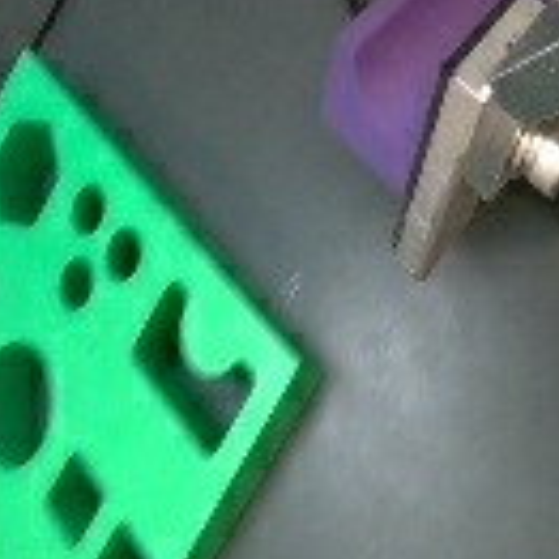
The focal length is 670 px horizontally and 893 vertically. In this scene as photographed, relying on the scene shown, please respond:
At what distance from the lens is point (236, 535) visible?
0.375m

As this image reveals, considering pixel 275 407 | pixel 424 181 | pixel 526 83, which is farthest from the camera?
pixel 275 407

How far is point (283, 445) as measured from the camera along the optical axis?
1.222ft

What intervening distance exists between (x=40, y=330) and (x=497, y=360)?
0.243 metres

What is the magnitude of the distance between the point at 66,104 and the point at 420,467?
0.247 meters

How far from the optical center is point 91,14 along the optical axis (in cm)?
44.3

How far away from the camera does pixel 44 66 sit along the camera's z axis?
392 mm

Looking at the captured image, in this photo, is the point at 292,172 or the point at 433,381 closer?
the point at 433,381

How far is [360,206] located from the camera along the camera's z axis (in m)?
0.373

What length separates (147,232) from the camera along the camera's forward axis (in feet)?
1.167

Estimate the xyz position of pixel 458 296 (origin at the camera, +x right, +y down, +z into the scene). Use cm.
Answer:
(9.1, 0.6, 35.2)

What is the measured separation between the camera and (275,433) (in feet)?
1.142

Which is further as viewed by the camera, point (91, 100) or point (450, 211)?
point (91, 100)

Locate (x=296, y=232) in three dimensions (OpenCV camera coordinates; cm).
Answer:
(0.9, -2.0, 38.2)

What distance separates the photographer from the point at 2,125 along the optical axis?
0.396 meters

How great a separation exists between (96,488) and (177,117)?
0.176m

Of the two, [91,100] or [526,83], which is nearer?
[526,83]

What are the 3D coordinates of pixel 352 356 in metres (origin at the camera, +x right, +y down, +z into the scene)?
(0.038, 0.030, 0.366)

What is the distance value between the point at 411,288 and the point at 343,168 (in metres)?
0.063

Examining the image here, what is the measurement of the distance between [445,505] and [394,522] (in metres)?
0.026

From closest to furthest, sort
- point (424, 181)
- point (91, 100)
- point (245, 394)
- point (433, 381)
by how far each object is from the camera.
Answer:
point (424, 181) → point (433, 381) → point (245, 394) → point (91, 100)

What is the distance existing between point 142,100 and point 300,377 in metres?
0.180

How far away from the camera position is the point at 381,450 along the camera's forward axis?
35.6 centimetres
